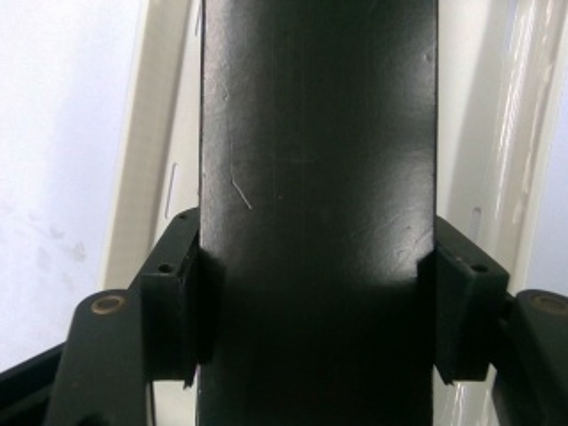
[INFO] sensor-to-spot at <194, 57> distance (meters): 0.24
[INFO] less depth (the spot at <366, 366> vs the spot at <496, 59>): spot at <366, 366>
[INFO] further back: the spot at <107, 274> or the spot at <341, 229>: spot at <107, 274>
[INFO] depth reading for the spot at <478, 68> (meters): 0.21
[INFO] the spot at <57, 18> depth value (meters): 0.26
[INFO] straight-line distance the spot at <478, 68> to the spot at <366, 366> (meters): 0.19
